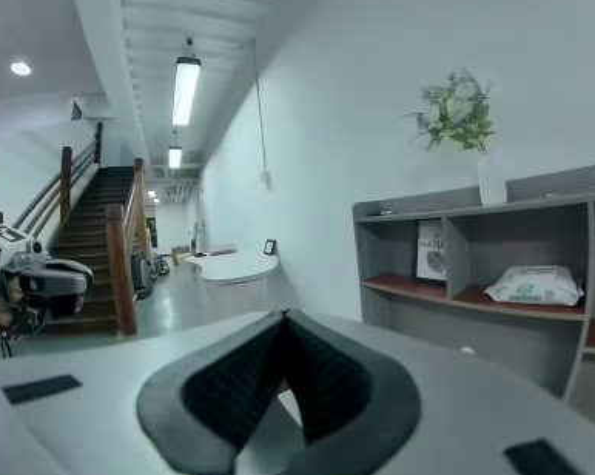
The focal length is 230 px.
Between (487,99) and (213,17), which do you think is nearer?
(487,99)

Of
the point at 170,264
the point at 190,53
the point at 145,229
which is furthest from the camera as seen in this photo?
the point at 170,264

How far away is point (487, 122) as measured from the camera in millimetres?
414

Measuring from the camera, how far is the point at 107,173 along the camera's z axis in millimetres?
4322

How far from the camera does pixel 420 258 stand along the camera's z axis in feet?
2.267

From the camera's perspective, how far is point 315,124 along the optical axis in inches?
42.40

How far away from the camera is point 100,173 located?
4259 mm

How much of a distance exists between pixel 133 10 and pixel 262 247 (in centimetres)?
212.8

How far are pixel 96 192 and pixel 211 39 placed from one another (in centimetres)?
411.6

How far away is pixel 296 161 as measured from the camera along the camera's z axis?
50.57 inches

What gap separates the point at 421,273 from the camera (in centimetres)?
68.3

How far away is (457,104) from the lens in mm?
392

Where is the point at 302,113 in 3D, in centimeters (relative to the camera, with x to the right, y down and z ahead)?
(3.7, -67.7, 115.0)

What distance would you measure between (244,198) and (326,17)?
165.3cm

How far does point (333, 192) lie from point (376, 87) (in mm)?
489

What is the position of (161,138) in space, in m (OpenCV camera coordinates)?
(-2.267, -1.584, 3.213)

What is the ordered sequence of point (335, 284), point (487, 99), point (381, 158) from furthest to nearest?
1. point (335, 284)
2. point (381, 158)
3. point (487, 99)

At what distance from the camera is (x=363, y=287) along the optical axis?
31.62 inches

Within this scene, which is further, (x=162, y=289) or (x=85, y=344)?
(x=162, y=289)

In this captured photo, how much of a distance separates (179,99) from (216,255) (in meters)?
1.500

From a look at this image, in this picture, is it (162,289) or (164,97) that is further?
(162,289)

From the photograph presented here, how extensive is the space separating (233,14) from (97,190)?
4.478m

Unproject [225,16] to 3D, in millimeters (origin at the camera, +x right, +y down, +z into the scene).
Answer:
(-542, -1684, 1233)
